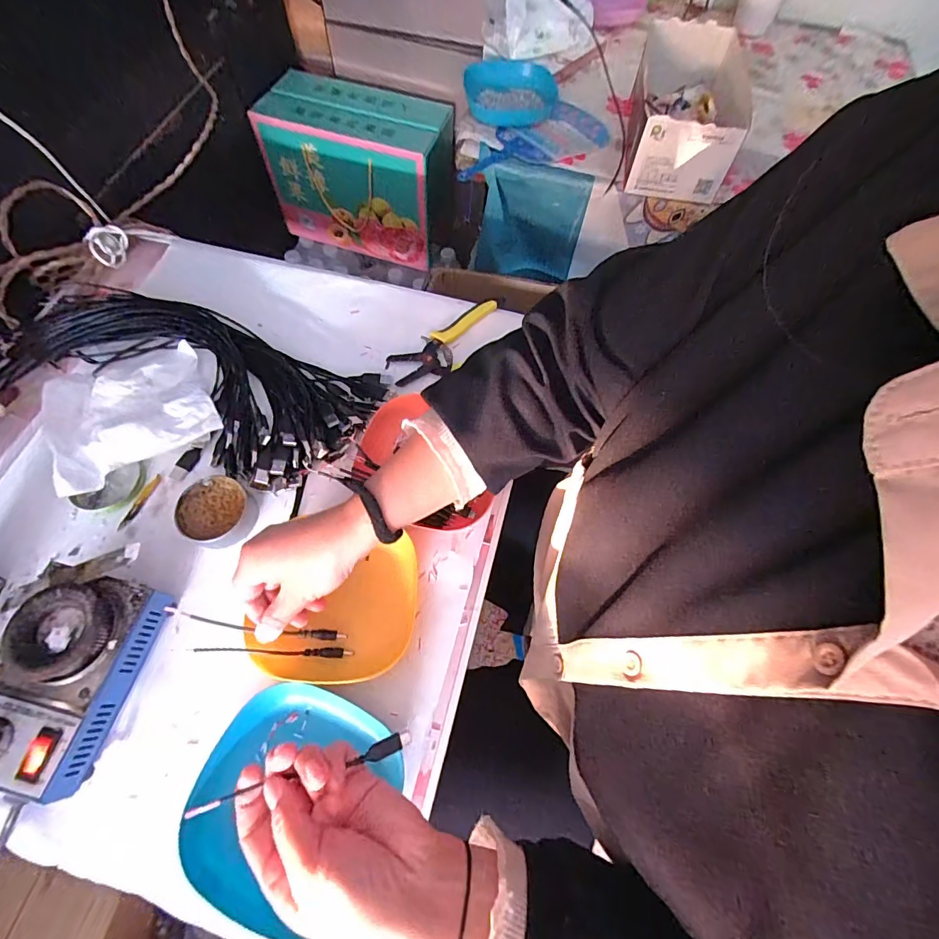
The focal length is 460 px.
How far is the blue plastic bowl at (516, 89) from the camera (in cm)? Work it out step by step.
Opposite edges: (464, 93), (558, 93)
Real size ≈ 14.3 cm
Size in pixels = 558 − 464 = 94 px
Depth = focal length × real size ÷ size in pixels = 460 × 14.3 ÷ 94 = 70.0 cm
